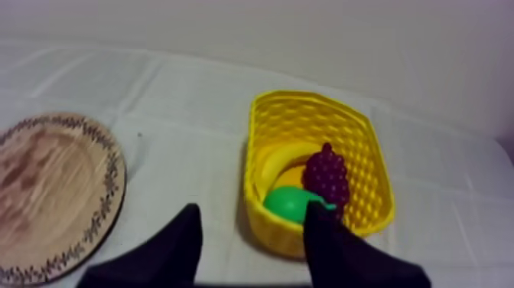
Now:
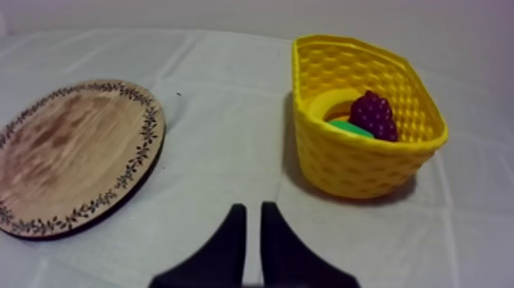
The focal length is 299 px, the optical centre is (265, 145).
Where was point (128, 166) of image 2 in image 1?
[94, 219]
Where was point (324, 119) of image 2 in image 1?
[279, 172]
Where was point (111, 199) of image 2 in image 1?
[80, 253]
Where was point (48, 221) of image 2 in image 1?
[26, 270]
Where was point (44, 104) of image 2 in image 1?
[11, 136]
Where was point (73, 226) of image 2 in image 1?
[49, 278]
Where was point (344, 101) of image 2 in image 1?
[301, 156]
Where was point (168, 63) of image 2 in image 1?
[131, 94]
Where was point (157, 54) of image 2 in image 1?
[121, 81]
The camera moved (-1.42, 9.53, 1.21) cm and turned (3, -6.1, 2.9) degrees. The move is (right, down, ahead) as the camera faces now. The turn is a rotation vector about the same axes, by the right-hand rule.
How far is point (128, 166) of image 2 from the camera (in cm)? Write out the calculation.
Match in image 1: (94, 219)
Lens distortion: too large to triangulate
Estimated depth ≈ 32.3 cm
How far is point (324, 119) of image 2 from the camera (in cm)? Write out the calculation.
Match in image 1: (279, 172)
Lens distortion: small
With the camera's turn undone = (279, 172) rotated by (-3, 6.1, -2.9) degrees = (313, 187)
Disparity in y = 187 - 119 = 68 px
Pixels from centre = 187 - 145 = 42 px
Depth = (focal length · move down - pixels from centre · move ahead) / disparity = (299 · 9.53 - 42 · 1.21) / 68 = (2849.47 - 50.82) / 68 = 2798.65 / 68 = 41.2 cm
